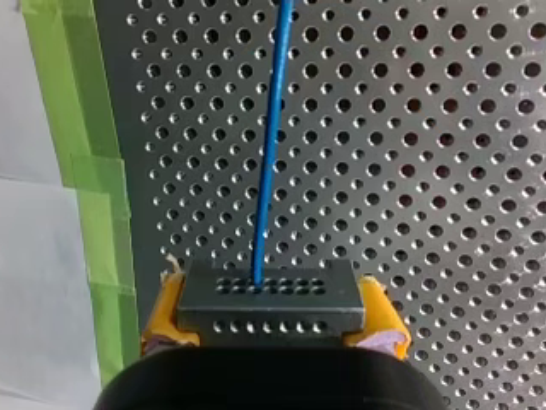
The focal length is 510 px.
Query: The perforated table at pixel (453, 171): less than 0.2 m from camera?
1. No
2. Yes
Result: 1.
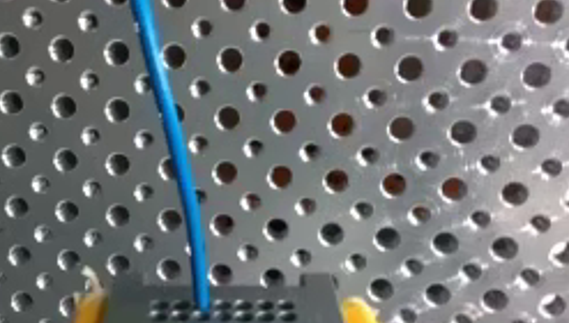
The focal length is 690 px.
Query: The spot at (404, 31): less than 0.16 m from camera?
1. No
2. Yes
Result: 1.
